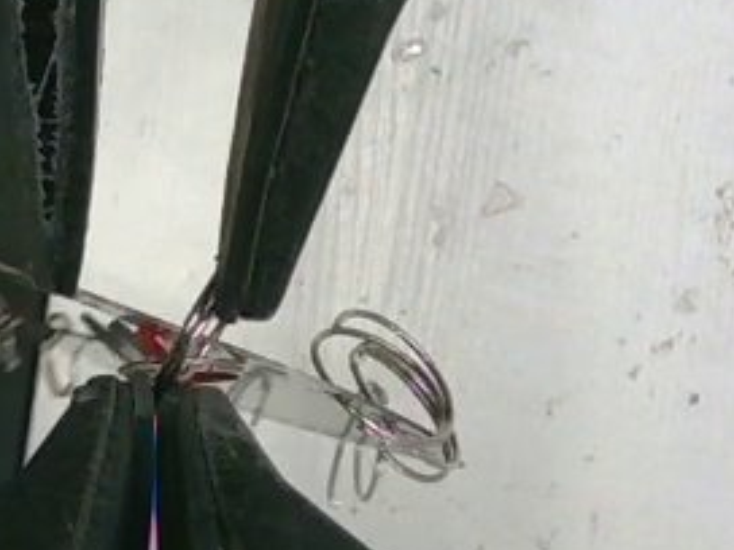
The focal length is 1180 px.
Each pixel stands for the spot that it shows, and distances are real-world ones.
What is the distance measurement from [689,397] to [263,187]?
33.3 cm

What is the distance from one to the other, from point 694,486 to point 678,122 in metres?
0.12

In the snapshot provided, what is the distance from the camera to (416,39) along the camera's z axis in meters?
0.41

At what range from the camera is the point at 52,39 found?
4.09 inches

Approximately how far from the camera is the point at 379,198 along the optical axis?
40.4cm

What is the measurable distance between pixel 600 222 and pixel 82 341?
0.18m

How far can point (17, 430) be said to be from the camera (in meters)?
0.38

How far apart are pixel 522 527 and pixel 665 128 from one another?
0.14 metres

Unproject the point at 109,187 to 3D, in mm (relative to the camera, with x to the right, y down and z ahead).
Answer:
(-87, -30, 387)

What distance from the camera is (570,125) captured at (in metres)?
0.42

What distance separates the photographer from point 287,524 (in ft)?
0.31

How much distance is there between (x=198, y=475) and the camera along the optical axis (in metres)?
0.11

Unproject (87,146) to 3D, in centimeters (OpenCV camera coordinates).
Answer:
(-2.8, -1.3, 11.4)

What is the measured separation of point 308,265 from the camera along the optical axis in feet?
1.31

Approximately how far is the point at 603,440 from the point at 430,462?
60 mm

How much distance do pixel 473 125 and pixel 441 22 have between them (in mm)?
37

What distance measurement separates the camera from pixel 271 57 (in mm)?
109

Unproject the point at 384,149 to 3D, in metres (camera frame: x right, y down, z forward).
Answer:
(0.005, -0.043, 0.404)
